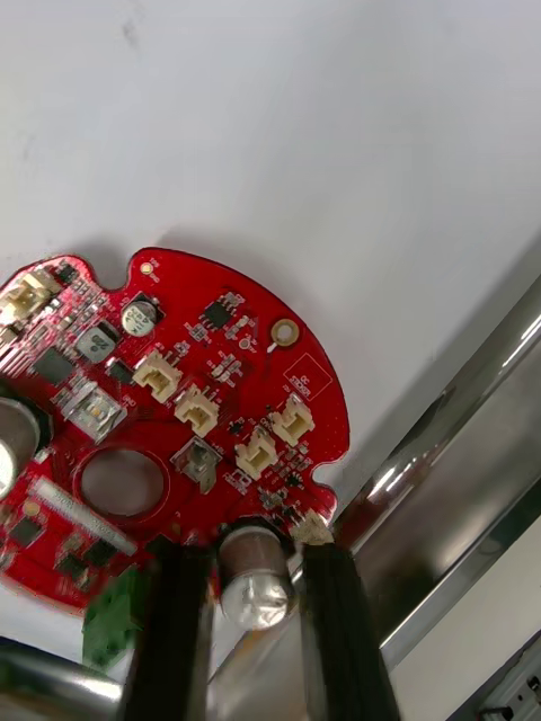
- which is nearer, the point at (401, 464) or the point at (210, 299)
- The point at (210, 299).
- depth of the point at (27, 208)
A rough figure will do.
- 9 cm.
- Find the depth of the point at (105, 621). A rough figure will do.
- 10 cm.
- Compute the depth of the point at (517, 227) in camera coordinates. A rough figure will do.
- 12 cm.
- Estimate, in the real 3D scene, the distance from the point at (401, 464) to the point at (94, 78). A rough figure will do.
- 12 cm.
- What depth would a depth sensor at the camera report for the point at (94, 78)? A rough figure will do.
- 8 cm.
